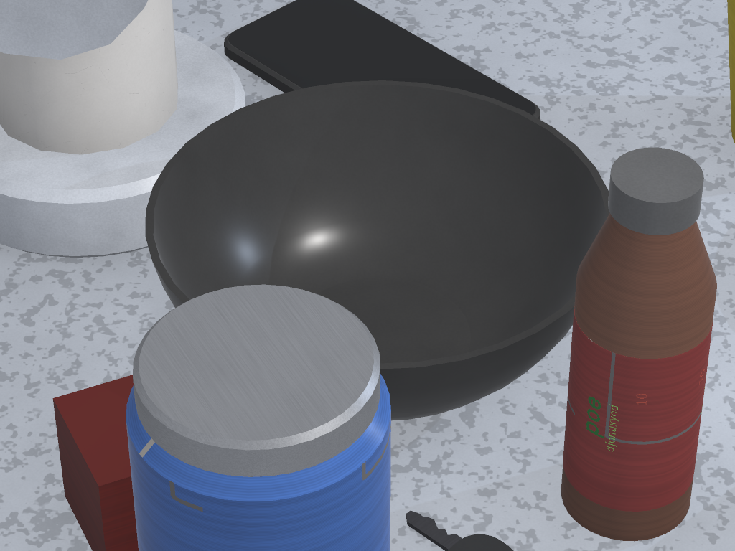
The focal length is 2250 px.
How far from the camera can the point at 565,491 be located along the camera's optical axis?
80.7 centimetres

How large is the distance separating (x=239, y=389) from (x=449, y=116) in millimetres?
260

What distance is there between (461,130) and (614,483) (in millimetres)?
187

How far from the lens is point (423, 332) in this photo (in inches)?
34.64

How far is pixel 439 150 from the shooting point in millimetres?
912

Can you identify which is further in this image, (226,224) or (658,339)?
(226,224)

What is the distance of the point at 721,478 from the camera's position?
822 mm

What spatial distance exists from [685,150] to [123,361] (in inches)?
10.67

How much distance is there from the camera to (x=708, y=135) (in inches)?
38.91

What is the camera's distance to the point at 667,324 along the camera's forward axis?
2.409 feet

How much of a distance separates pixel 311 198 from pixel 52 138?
0.109 m

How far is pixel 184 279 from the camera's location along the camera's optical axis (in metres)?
0.855

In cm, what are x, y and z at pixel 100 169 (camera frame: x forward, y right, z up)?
(91.1, -10.8, 4.3)

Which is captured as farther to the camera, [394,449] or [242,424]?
[394,449]

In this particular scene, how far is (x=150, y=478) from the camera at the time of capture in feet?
2.241

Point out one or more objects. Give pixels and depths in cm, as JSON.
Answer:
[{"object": "bowl", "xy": [391, 225], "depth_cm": 91.6}, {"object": "jar", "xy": [260, 427], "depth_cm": 66.4}]

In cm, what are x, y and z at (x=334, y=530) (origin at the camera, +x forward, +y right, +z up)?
(68.6, -1.0, -7.8)
